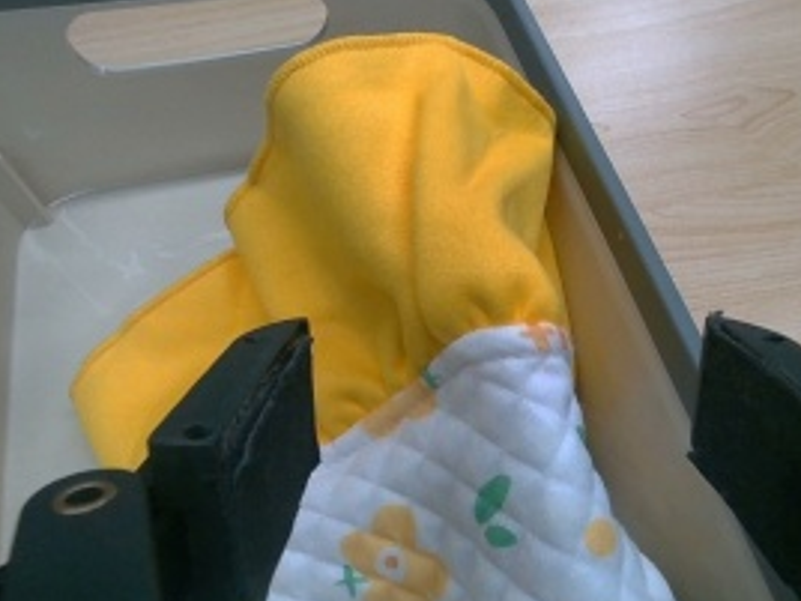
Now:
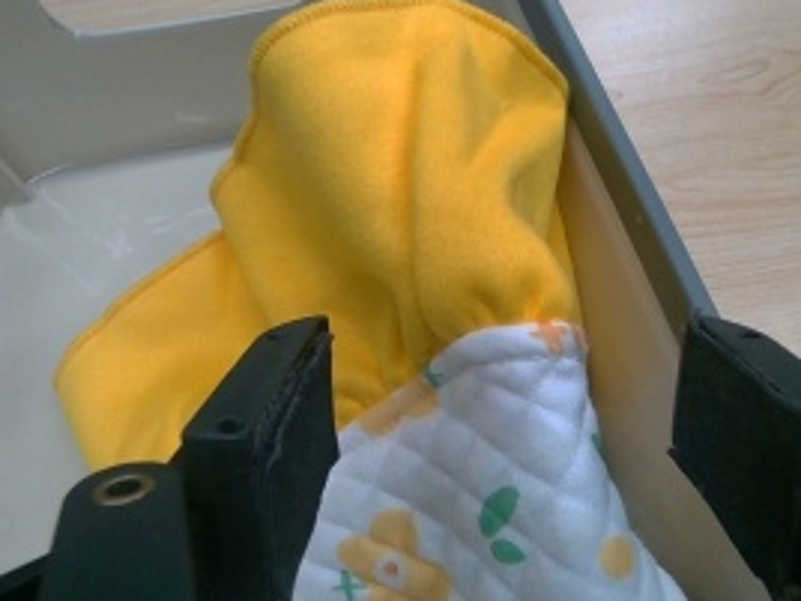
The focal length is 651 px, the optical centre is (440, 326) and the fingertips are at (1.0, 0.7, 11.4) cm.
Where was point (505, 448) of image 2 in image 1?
[498, 440]
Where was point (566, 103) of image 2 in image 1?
[554, 131]
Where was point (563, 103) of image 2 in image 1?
[551, 131]
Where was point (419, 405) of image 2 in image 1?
[419, 406]
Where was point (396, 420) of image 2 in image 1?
[396, 421]
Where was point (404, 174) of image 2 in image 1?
[406, 193]
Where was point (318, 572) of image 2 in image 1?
[321, 568]
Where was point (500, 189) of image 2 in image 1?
[493, 206]
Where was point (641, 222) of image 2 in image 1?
[622, 239]
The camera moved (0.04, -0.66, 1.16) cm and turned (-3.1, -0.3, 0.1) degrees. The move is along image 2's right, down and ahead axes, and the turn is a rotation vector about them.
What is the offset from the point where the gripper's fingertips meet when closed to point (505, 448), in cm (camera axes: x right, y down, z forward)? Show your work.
In image 1: (498, 440)
Lens distortion: small
Without the rotation = (498, 440) rotated by (3.1, 0.3, -0.1) degrees = (501, 404)
Shift in y = 404 − 448 = -44 px
Pixels from centre = 404 − 326 = 78 px
Depth = (focal length × move down − pixels from centre × move ahead) ÷ shift = (651 × (-0.66) − 78 × 1.16) ÷ (-44) = (-429.66 − 90.48) ÷ (-44) = -520.14 ÷ (-44) = 11.8 cm
Right of the camera = (x − centre x) × depth ÷ focal length = (505 − 440) × 11.8 ÷ 651 = 1.2 cm
Down from the camera = (y − centre y) × depth ÷ focal length = (448 − 326) × 11.8 ÷ 651 = 2.2 cm
Offset = (right, down, depth) − fingertips = (1.2, 2.2, 11.8) − (1.0, 0.7, 11.4) = (0.2, 1.5, 0.4) cm
Would closing now pinch that exact spot? maybe
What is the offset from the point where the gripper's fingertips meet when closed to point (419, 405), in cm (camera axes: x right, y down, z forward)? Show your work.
In image 1: (419, 406)
Lens distortion: small
Without the rotation = (419, 406) rotated by (3.1, 0.3, -0.1) degrees = (423, 370)
Shift in y = 370 − 405 = -35 px
Pixels from centre = 370 − 326 = 44 px
Depth = (focal length × move down − pixels from centre × move ahead) ÷ shift = (651 × (-0.66) − 44 × 1.16) ÷ (-35) = (-429.66 − 51.04) ÷ (-35) = -480.7 ÷ (-35) = 13.7 cm
Right of the camera = (x − centre x) × depth ÷ focal length = (419 − 440) × 13.7 ÷ 651 = -0.4 cm
Down from the camera = (y − centre y) × depth ÷ focal length = (405 − 326) × 13.7 ÷ 651 = 1.7 cm
Offset = (right, down, depth) − fingertips = (-0.4, 1.7, 13.7) − (1.0, 0.7, 11.4) = (-1.4, 1.0, 2.3) cm
Would closing now pinch that exact spot? no
